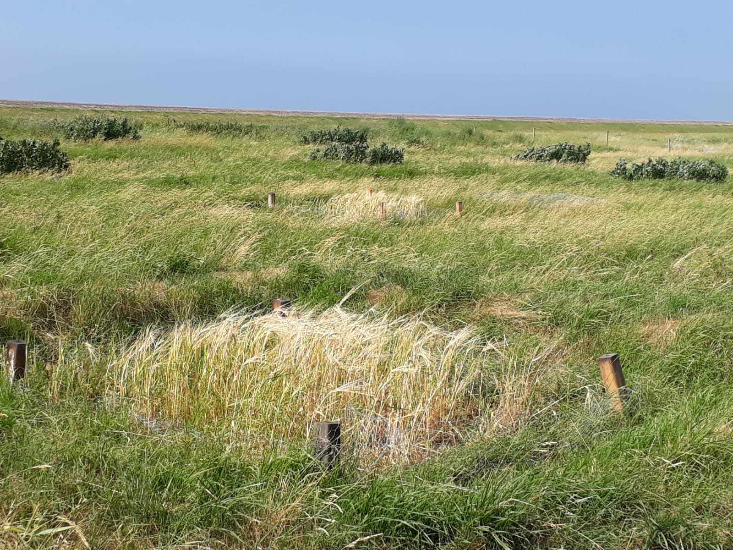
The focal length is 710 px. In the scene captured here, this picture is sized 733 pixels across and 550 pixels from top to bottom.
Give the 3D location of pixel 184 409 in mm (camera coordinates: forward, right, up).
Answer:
(4602, -1181, -877)

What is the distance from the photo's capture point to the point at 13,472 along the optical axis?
335 cm

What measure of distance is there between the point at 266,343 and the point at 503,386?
5.85ft

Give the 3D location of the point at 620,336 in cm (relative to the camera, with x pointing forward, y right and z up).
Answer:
(595, 213, -52)

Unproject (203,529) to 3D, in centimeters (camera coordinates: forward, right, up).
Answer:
(308, -71, -111)

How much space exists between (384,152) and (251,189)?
7.68m

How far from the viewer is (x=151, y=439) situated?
3.66 metres

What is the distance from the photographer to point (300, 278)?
298 inches

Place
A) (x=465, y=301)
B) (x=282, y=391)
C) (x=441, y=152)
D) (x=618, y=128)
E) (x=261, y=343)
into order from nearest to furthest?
(x=282, y=391), (x=261, y=343), (x=465, y=301), (x=441, y=152), (x=618, y=128)

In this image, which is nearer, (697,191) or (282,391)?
(282,391)

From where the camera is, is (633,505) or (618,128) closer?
(633,505)

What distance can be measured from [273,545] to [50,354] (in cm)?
359

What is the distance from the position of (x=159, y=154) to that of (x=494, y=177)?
32.0 feet

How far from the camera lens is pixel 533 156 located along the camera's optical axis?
80.1 ft

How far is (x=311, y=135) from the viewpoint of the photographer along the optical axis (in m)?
28.0

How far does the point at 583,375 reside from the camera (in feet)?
17.0

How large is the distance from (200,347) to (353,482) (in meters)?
2.04

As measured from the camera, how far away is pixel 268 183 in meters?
15.7

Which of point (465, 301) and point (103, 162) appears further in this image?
point (103, 162)

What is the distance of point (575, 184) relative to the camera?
57.4 feet

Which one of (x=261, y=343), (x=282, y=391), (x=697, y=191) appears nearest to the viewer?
(x=282, y=391)

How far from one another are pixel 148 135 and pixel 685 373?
79.5 feet

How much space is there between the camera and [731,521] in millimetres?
3342
